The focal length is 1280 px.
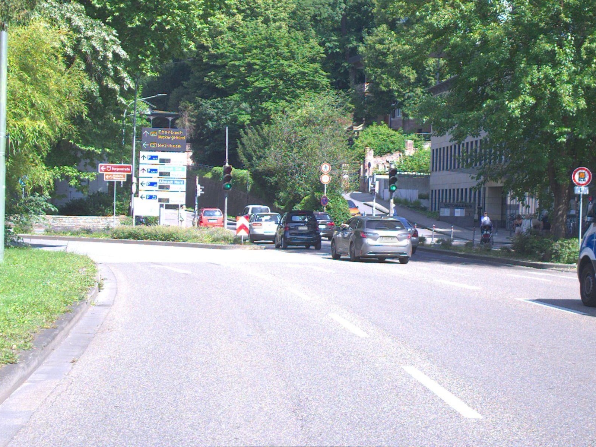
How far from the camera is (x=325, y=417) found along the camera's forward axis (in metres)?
9.28

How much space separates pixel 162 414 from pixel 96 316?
8293mm

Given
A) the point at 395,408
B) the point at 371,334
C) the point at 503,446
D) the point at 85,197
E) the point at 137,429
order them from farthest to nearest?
the point at 85,197
the point at 371,334
the point at 395,408
the point at 137,429
the point at 503,446

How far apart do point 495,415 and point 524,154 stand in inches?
1490

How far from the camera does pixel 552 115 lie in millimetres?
39075

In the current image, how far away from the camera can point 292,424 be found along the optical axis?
9.06 m

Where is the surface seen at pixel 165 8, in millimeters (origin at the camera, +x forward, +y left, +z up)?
(72220, 7522, 12106)

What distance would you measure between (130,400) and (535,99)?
99.0 feet

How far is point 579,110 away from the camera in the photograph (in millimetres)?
36892

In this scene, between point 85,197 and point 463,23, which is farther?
point 85,197

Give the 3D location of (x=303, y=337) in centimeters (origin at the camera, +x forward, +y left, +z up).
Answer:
(1504, -6, -133)

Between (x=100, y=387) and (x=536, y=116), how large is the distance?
1246 inches

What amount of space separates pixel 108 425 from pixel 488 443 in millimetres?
2592

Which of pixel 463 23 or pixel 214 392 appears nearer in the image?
pixel 214 392

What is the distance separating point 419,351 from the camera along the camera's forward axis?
1353 centimetres

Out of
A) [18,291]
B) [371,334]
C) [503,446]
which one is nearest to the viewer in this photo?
[503,446]

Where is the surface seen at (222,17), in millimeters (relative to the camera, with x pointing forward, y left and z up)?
(74882, 4450, 12026)

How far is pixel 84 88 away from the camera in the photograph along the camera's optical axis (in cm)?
3786

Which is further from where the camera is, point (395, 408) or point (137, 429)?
point (395, 408)

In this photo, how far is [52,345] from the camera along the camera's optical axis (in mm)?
12623

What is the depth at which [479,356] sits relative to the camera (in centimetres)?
1306

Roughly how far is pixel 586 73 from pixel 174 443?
32408 mm

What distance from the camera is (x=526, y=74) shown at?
3903 centimetres
